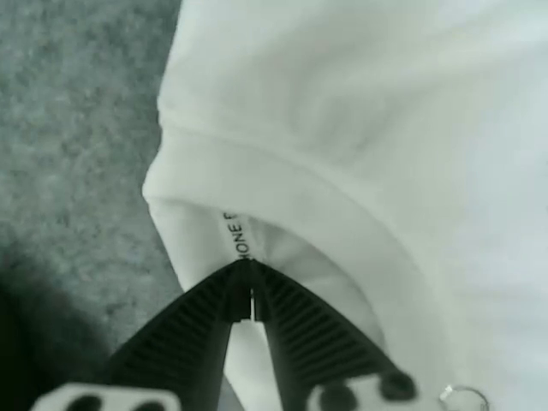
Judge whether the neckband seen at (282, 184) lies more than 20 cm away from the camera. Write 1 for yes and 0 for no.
0
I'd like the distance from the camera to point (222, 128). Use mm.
About 130 mm from the camera.
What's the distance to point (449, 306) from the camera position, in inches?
5.7 in or so.
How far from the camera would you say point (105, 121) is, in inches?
Approximately 4.5 in.
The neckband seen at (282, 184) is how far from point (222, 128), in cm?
That's roughly 2.8 cm.
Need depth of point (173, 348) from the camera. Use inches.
About 4.2 in.
